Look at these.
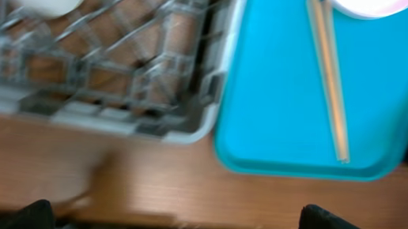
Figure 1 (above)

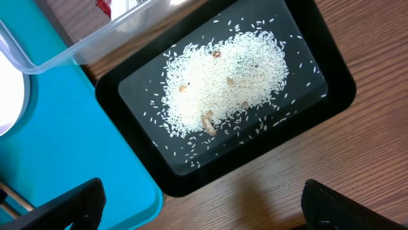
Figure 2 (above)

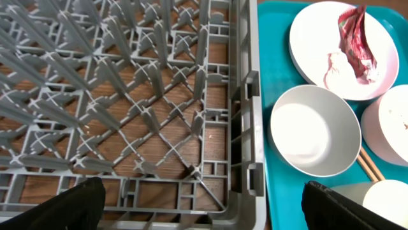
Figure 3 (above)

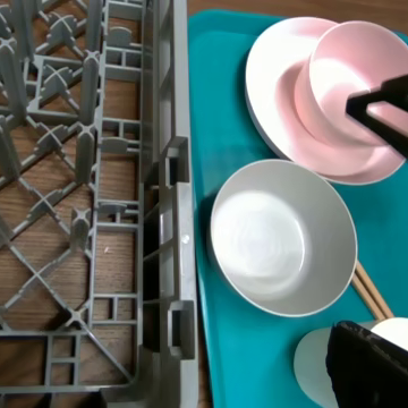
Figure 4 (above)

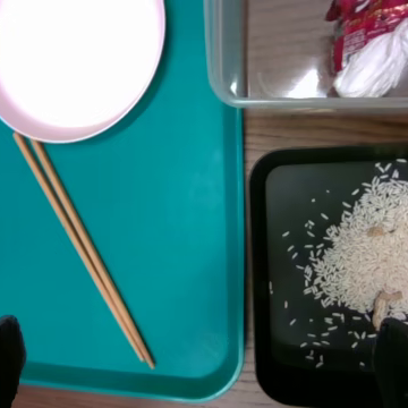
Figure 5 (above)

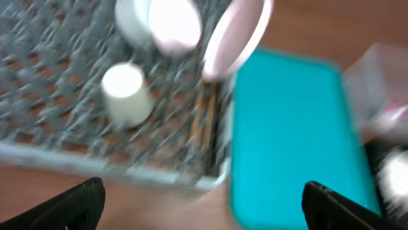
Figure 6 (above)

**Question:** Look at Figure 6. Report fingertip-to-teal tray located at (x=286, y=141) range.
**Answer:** 15.9 inches

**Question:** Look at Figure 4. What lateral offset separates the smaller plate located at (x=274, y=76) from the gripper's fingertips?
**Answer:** Right by 4.8 inches

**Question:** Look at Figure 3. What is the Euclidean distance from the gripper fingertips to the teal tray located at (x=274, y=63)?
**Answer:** 11.7 inches

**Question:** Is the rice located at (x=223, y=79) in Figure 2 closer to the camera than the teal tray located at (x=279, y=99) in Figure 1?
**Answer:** Yes

